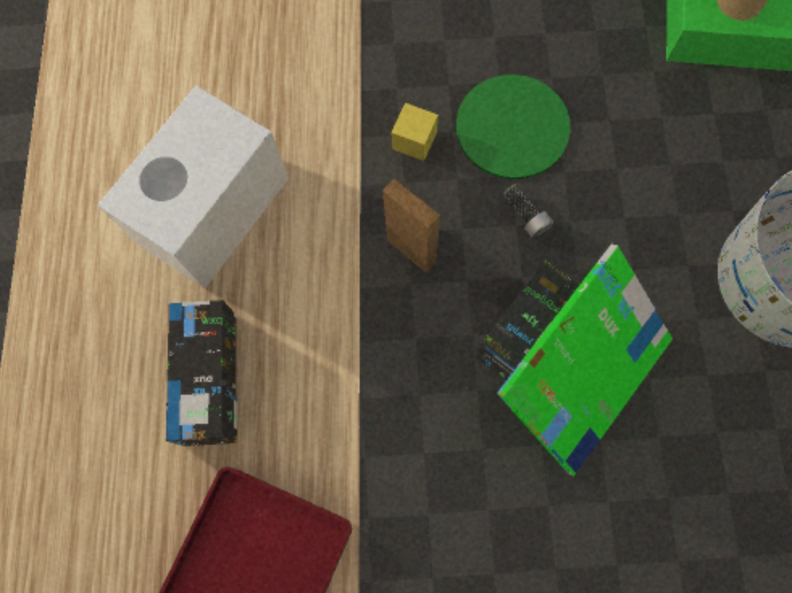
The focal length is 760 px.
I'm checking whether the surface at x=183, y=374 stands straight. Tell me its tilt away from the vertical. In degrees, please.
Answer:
90
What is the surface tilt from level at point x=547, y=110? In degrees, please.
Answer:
0
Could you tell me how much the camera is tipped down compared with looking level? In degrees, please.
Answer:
74
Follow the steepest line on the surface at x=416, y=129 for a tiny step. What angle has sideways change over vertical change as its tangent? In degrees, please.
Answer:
90
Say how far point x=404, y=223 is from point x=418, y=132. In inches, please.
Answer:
3.6
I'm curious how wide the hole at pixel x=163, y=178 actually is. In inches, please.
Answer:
1.2
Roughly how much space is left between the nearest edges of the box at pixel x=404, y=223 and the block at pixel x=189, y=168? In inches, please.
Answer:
3.5
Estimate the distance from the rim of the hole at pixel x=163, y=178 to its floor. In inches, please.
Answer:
0.8
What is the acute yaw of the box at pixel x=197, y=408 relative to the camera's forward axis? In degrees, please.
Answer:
1
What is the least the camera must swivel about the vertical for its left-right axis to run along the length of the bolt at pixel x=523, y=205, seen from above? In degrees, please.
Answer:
54
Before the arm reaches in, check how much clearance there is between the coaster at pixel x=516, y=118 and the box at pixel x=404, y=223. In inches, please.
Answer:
3.0
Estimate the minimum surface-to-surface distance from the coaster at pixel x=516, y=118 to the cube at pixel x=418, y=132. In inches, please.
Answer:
0.6
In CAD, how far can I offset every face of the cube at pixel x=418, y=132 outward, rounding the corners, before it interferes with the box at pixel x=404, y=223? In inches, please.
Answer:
2.3
